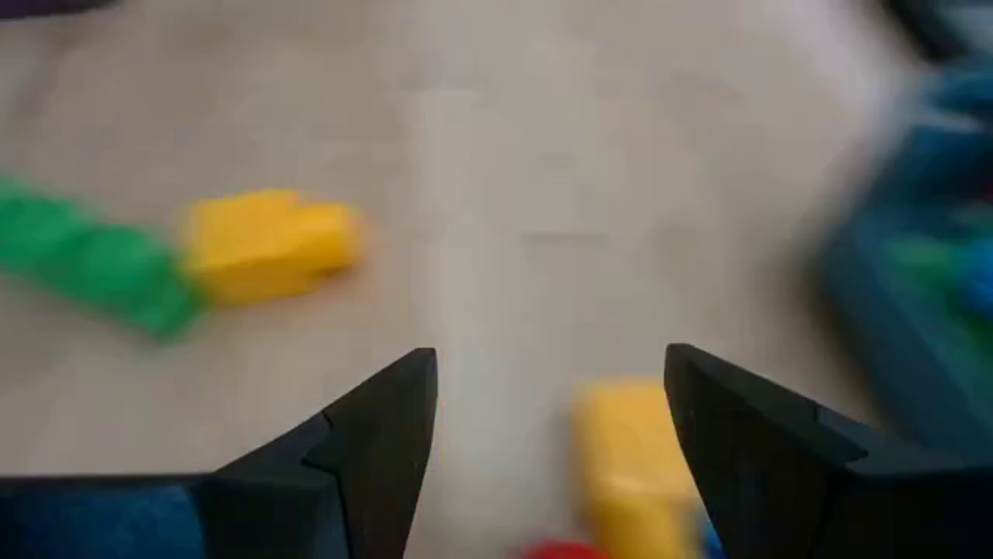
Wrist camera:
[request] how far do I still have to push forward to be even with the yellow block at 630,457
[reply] The yellow block at 630,457 is 2.7 centimetres ahead.
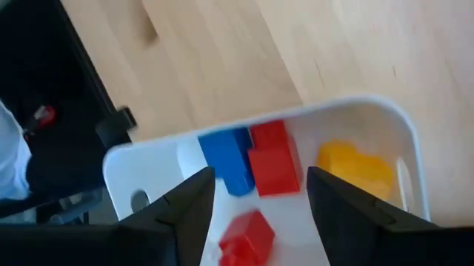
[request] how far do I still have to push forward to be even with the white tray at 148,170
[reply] The white tray at 148,170 is 9.0 centimetres ahead.
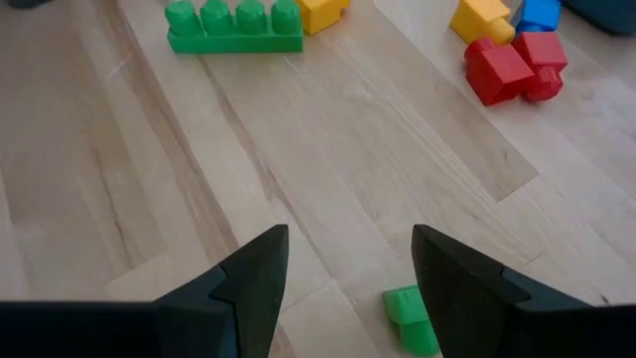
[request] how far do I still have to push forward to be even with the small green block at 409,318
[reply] The small green block at 409,318 is 5.2 centimetres ahead.
